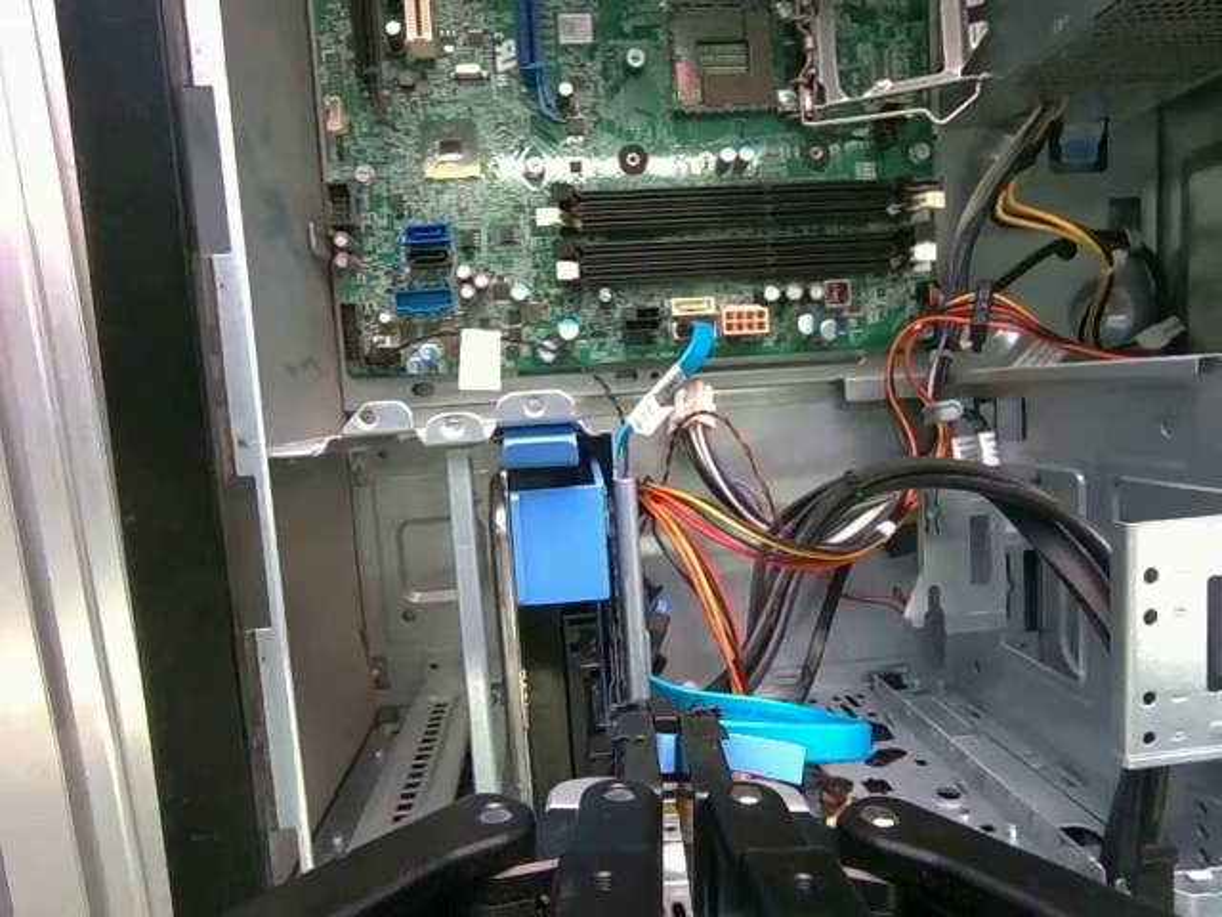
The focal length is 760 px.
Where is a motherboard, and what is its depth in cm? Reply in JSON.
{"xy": [579, 180], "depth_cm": 30.4}
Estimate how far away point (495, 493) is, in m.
0.181
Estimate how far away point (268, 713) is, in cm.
15.9
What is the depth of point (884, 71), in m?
0.309
